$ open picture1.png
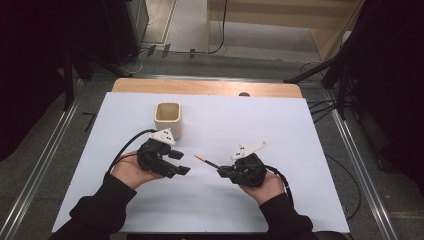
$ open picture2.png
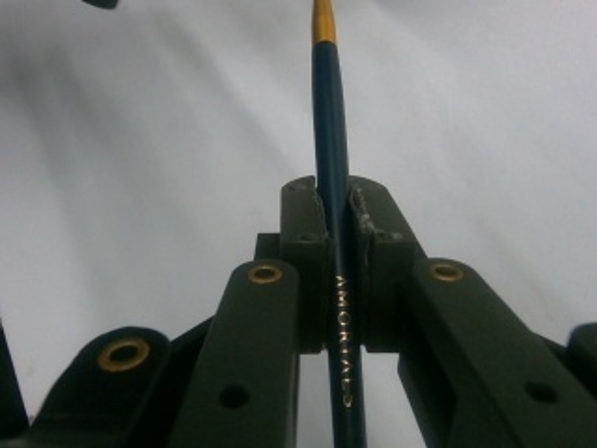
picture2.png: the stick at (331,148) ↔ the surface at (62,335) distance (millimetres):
159
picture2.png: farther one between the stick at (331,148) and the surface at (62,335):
surface at (62,335)
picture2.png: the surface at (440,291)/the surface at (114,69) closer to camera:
surface at (440,291)
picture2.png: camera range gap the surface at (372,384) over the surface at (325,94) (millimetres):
49
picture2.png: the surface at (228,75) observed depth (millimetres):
232
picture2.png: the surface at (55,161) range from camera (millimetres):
230
